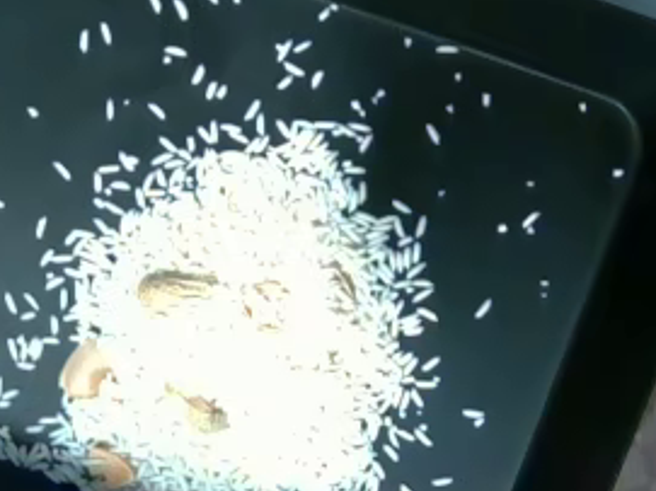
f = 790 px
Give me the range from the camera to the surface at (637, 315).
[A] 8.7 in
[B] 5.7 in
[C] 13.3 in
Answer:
[A]
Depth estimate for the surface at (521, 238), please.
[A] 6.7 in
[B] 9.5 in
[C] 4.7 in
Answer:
[B]
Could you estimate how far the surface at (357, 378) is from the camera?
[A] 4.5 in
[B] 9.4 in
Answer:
[B]
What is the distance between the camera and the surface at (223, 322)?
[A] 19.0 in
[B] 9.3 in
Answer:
[B]
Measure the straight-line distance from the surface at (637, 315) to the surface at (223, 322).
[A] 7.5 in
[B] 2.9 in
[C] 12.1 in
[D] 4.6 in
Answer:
[D]
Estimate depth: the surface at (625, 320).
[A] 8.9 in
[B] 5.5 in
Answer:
[A]
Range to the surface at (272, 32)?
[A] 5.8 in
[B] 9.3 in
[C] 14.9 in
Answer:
[B]
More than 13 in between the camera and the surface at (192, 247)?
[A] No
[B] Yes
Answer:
[A]
